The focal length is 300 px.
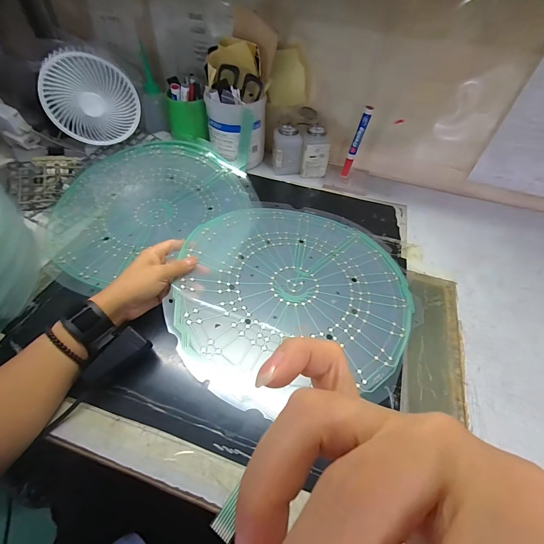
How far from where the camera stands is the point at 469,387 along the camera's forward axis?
1.199ft

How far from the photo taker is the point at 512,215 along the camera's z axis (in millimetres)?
588

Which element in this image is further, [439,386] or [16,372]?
[439,386]

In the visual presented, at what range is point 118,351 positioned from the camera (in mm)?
329

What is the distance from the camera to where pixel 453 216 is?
0.579 meters

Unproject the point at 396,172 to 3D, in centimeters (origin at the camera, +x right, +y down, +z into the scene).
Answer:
(26.7, -21.4, 63.4)

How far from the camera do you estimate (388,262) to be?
48.8 centimetres

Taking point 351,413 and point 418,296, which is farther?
point 418,296

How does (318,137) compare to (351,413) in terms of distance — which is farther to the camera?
(318,137)

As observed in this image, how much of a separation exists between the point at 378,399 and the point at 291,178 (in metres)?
0.449

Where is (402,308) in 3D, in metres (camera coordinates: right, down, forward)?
(0.189, 0.054, 0.431)

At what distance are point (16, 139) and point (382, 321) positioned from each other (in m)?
0.744

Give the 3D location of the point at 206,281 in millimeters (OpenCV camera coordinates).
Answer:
(-94, 13, 420)

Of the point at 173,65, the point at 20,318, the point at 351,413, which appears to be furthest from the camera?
the point at 173,65

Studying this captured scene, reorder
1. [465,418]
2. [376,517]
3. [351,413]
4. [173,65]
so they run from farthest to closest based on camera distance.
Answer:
[173,65], [465,418], [351,413], [376,517]

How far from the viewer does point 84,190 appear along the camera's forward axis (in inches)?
21.17

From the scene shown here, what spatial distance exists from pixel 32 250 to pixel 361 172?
1.963 feet

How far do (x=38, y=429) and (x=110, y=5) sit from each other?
26.91 inches

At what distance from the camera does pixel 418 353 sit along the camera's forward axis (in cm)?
39.0

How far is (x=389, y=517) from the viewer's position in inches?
2.45

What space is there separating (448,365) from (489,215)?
363mm

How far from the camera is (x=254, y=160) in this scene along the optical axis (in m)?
0.618

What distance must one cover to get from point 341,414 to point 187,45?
0.715 metres
